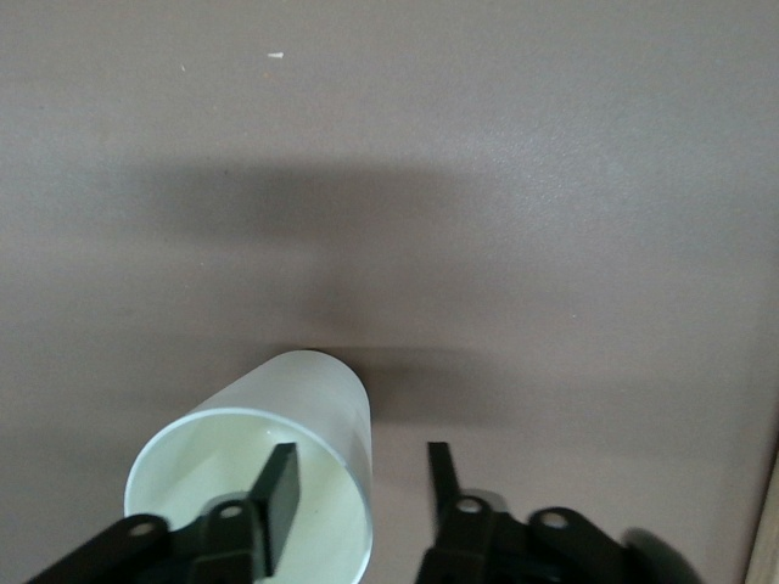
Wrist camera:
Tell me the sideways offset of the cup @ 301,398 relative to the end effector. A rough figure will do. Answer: 2cm to the left
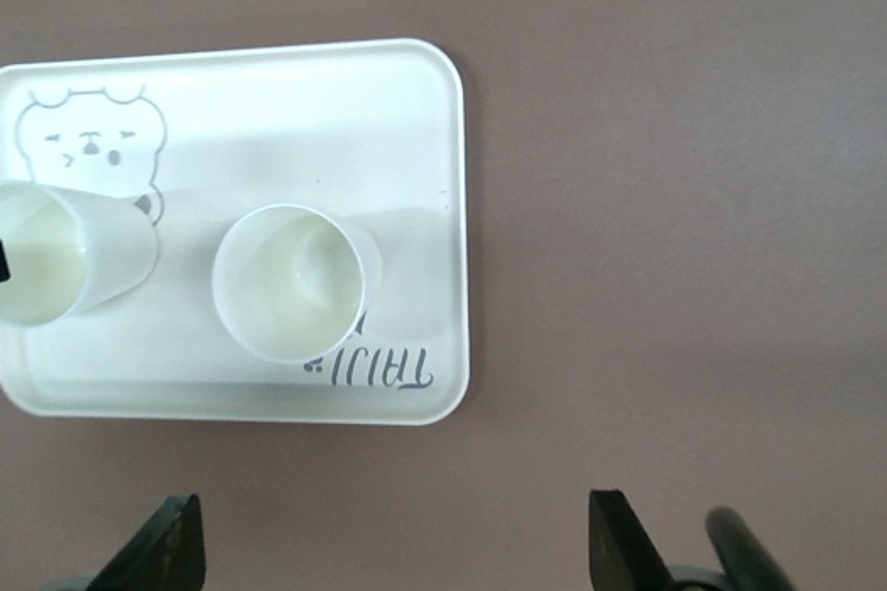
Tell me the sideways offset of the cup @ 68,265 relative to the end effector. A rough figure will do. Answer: 19cm to the left
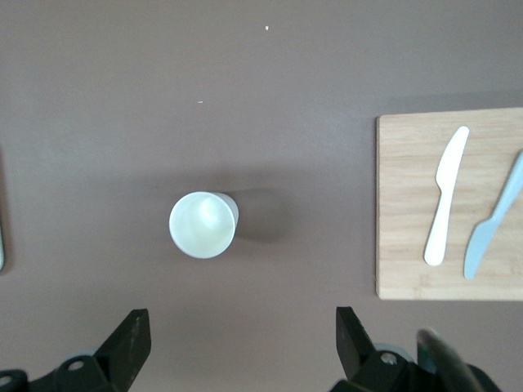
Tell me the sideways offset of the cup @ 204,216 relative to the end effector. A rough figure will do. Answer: 7cm to the left
